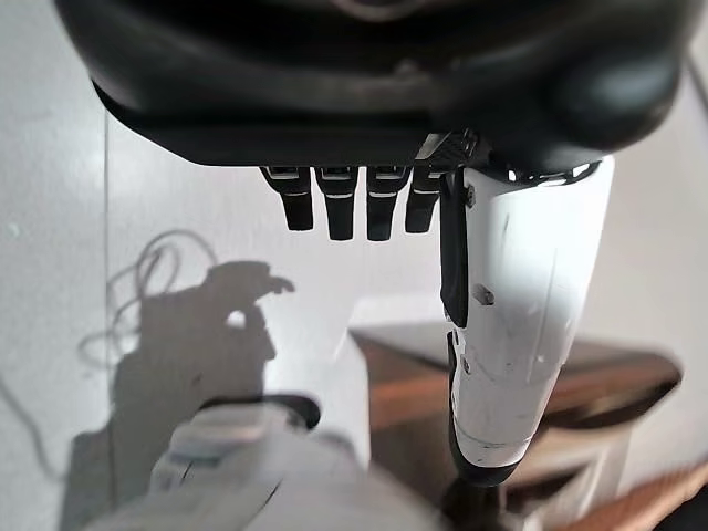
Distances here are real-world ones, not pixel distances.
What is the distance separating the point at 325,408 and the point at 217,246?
0.317 m

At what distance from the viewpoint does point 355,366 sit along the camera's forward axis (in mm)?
618

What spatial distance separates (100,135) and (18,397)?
0.381 metres

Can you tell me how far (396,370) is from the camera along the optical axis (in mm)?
644

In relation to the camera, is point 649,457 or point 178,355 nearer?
point 178,355

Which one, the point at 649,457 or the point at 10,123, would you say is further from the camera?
the point at 649,457

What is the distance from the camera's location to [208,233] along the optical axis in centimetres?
57.4

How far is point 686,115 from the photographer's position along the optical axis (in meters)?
1.254

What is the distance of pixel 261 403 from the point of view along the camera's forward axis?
549 mm

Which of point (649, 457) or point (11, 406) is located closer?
point (11, 406)

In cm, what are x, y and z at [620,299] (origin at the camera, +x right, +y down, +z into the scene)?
(67.4, 10.2, 93.5)

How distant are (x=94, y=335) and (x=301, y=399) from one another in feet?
1.005

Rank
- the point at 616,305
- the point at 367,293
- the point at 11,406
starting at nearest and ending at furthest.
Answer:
1. the point at 11,406
2. the point at 367,293
3. the point at 616,305

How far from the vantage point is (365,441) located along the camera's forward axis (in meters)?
0.596

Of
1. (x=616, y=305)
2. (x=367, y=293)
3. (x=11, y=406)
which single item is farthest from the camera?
(x=616, y=305)

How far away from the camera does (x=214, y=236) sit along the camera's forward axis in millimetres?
576

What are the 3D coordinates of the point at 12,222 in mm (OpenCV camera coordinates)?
(-477, -51, 486)

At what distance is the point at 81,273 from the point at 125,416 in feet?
0.680

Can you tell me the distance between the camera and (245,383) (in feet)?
1.796

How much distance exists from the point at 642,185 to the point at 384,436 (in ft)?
3.465

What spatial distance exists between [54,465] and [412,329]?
551 millimetres

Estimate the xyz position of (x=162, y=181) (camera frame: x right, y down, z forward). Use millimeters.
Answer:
(-317, -124, 566)

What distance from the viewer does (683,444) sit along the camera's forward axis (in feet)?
2.986
